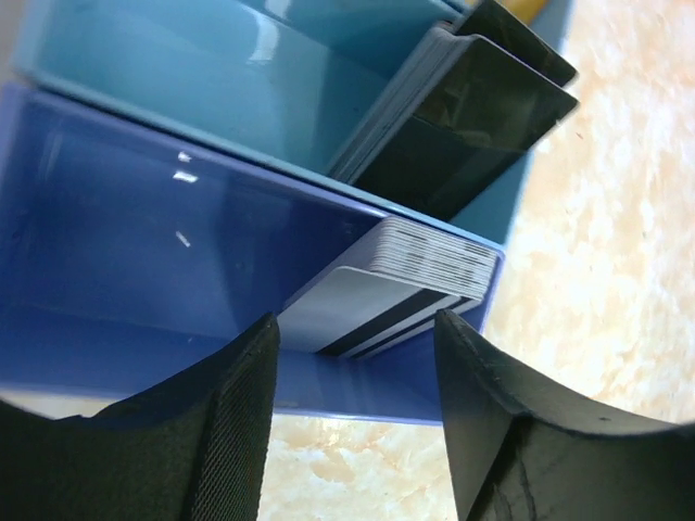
Operator: Which of the spot at pixel (79, 224) and the spot at pixel (605, 268) is the camera farther from? Answer in JSON.
Robot: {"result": "spot at pixel (605, 268)"}
Operator: Which sits in front relative to the camera, the spot at pixel (225, 167) or the spot at pixel (626, 237)? Answer in JSON.
Robot: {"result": "spot at pixel (225, 167)"}
Operator: The spot at pixel (429, 459) — depth, in cm? Answer in JSON.
Robot: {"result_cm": 28.1}
Operator: What depth would a depth sensor at the camera report for the spot at pixel (52, 236), in cm? Answer in JSON.
Robot: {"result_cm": 17.7}
